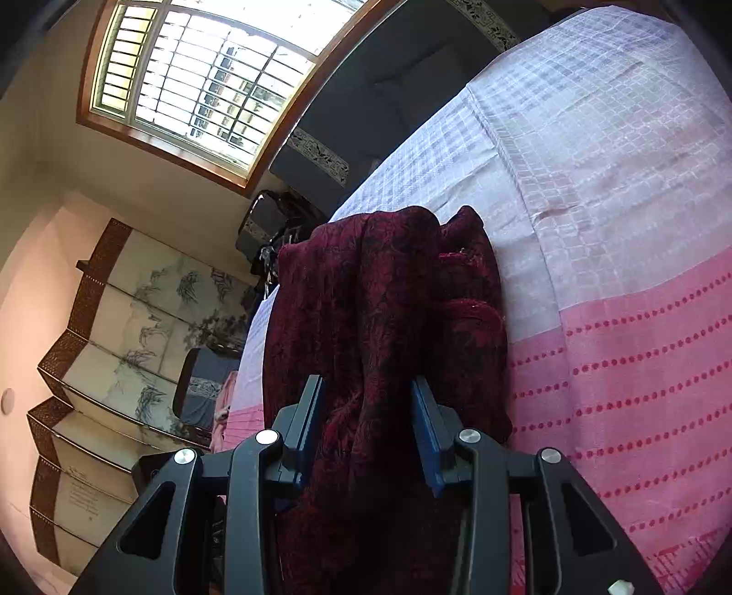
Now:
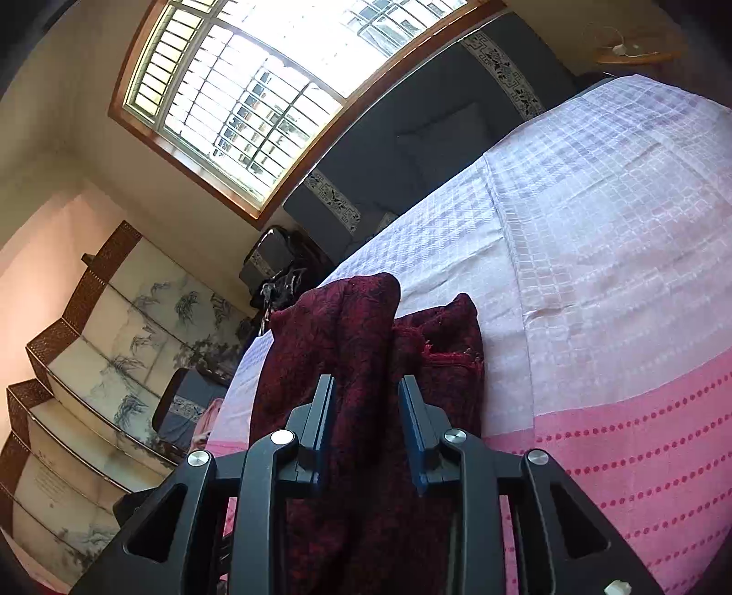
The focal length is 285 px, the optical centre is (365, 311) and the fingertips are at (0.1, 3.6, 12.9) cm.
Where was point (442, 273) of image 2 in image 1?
[441, 196]
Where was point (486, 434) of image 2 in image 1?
[511, 341]
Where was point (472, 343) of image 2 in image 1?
[482, 251]
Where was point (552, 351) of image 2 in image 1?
[565, 247]
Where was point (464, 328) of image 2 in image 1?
[472, 237]
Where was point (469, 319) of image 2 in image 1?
[475, 228]
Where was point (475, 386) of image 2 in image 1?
[492, 295]
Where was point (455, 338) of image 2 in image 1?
[465, 246]
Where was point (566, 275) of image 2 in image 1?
[566, 179]
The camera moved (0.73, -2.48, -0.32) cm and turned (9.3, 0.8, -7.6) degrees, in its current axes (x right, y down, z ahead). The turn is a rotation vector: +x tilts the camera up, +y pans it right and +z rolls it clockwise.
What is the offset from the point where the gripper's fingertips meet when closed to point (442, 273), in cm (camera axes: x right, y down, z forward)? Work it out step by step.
In image 1: (441, 196)
Lens distortion: too large to triangulate
Depth by eye ≈ 30.5 cm
Right of the camera ≈ 8.5 cm
Down from the camera ≈ -4.2 cm
From the fingertips = (right, down, depth) − fingertips = (8.5, -4.2, 30.5) − (0.1, 3.6, 12.9) = (8.4, -7.8, 17.6) cm
Between the fingers? no
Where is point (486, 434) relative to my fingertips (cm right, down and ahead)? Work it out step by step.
In image 1: (511, 341)
Lens distortion: too large to triangulate
Depth by eye ≈ 16.0 cm
Right of the camera ≈ 7.8 cm
Down from the camera ≈ 8.0 cm
From the fingertips = (right, down, depth) − fingertips = (7.8, 8.0, 16.0) − (0.1, 3.6, 12.9) = (7.7, 4.4, 3.1) cm
Between the fingers? no
